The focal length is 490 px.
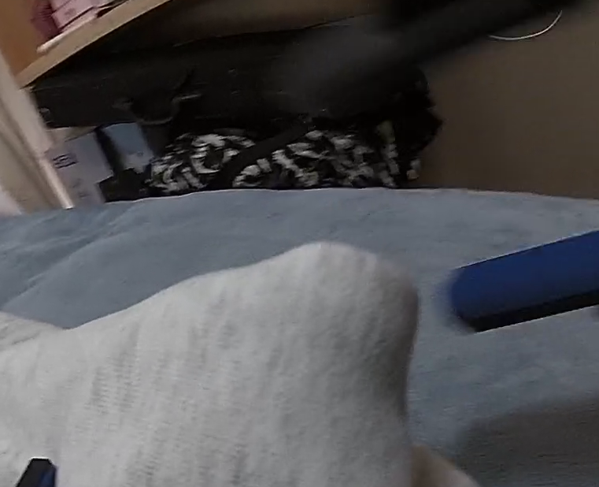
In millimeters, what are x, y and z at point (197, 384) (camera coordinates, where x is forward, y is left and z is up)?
(83, 18, -25)

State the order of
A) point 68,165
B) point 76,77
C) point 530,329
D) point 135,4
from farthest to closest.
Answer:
point 68,165, point 76,77, point 135,4, point 530,329

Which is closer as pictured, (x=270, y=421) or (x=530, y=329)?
(x=270, y=421)

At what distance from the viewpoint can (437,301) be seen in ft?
0.833

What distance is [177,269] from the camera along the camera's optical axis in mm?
370

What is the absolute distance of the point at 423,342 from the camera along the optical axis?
22.9 cm

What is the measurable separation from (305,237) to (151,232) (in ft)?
0.582

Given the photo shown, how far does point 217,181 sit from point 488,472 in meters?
0.691

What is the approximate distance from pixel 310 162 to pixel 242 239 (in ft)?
1.191

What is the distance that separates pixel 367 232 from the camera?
0.342m

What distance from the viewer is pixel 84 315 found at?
0.352m

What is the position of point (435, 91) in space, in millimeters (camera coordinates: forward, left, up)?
(895, -275, 300)

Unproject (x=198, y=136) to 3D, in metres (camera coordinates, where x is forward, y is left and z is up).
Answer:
(0.891, 0.180, 0.205)

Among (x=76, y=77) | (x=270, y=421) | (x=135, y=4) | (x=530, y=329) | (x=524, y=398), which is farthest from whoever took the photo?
(x=76, y=77)

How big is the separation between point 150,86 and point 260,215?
53.0 centimetres

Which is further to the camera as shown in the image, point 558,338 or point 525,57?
point 525,57

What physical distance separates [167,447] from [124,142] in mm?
1005

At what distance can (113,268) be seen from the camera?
0.411 meters

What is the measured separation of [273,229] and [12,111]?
102.3 cm

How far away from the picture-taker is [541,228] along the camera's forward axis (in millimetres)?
294

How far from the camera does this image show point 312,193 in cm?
43.0

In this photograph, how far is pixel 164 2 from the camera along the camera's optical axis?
70.5 centimetres
